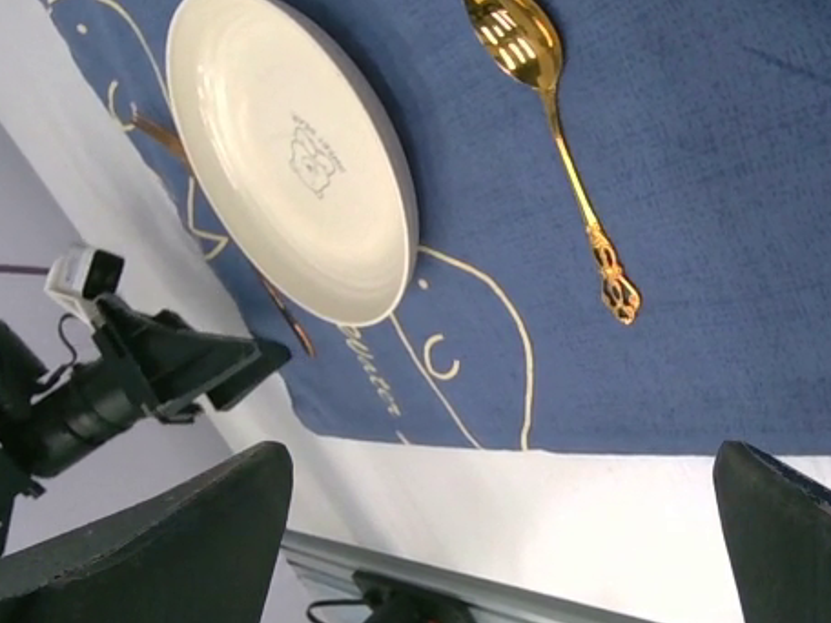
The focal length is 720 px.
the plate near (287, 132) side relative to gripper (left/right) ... left
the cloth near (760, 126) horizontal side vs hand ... right
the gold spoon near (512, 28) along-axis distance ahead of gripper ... 0.19 m
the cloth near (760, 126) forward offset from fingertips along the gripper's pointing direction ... 0.14 m
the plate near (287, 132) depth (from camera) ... 0.41 m
